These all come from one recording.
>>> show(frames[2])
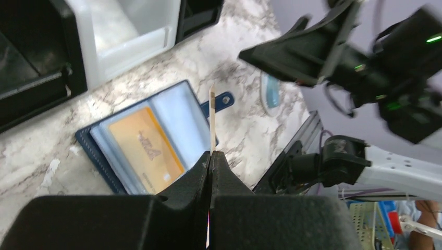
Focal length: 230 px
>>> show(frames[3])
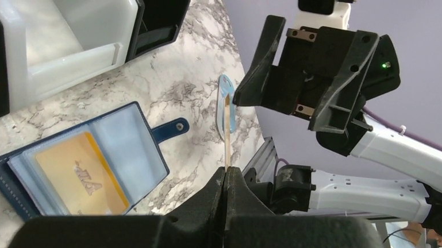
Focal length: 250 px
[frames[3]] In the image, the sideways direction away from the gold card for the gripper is right.
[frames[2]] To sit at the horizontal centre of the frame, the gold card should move right.
